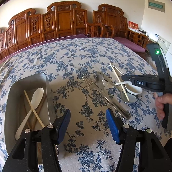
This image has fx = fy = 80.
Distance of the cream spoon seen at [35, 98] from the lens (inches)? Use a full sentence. The cream spoon seen at [35, 98] appears at a camera distance of 7.1 inches.
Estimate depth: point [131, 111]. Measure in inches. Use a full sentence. The z-distance from the camera to point [131, 111] is 7.3 inches.
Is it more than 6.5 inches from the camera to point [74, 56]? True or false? true
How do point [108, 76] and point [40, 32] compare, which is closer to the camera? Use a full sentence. Between point [40, 32] and point [108, 76], the nearer to the camera turns out to be point [108, 76].
